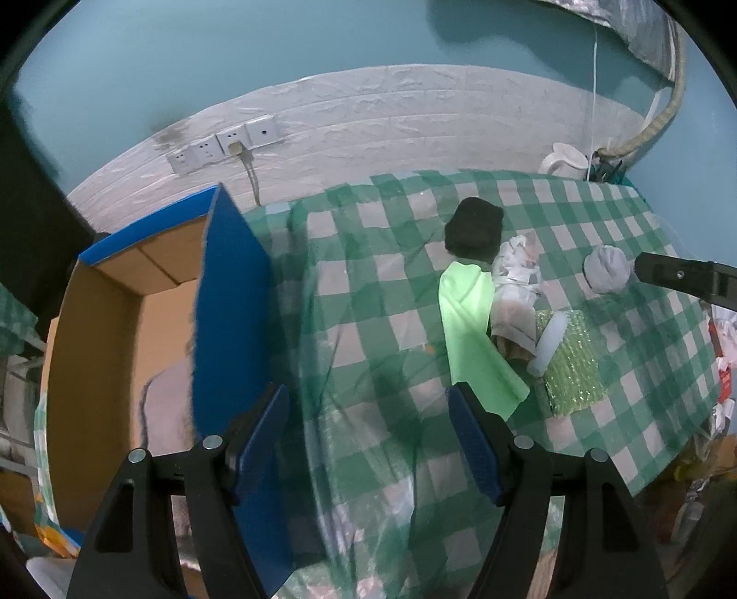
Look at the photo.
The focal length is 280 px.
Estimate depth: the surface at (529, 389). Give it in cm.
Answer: about 22.1 centimeters
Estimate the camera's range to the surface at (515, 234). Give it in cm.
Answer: about 29.4 centimeters
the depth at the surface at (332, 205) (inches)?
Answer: about 11.8 inches
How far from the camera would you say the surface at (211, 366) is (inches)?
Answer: about 5.6 inches
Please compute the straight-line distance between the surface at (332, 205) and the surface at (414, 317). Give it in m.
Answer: about 0.155 meters
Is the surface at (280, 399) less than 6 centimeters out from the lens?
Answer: no
